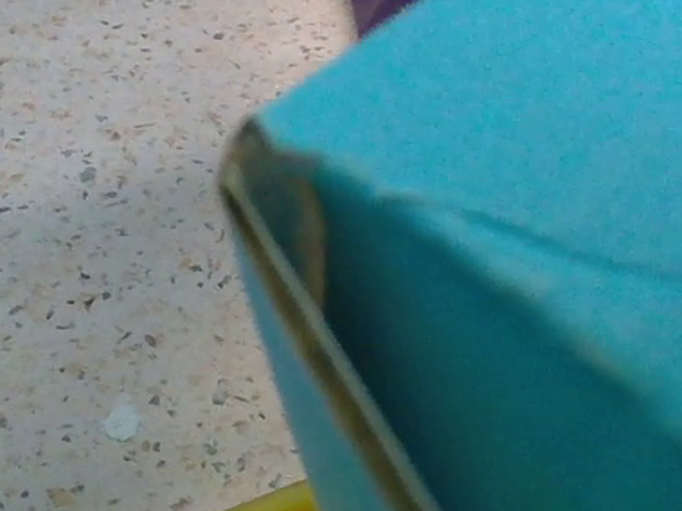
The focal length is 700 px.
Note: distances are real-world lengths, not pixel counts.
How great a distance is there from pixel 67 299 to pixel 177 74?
0.078 metres

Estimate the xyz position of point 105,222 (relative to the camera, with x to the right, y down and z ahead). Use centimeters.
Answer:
(-6.0, -0.8, 18.4)

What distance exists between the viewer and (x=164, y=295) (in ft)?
0.564

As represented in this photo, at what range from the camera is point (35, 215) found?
0.185 m

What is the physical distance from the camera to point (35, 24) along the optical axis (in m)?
0.224

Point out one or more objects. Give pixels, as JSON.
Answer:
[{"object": "blue wall", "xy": [679, 186]}]

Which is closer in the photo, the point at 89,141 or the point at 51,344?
the point at 51,344

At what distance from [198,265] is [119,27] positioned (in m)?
0.094

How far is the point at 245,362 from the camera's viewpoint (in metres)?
0.162

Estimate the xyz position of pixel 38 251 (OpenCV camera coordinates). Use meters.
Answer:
(-0.075, -0.001, 0.179)

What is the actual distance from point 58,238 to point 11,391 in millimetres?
41

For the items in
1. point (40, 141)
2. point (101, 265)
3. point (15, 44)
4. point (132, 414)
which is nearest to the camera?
point (132, 414)

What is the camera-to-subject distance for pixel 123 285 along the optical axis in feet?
0.570

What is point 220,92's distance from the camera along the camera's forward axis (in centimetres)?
20.8

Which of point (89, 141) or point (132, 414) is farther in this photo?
point (89, 141)

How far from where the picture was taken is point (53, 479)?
149 millimetres

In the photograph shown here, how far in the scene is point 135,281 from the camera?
0.174 metres

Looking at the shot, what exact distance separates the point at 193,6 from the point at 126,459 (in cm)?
14.6
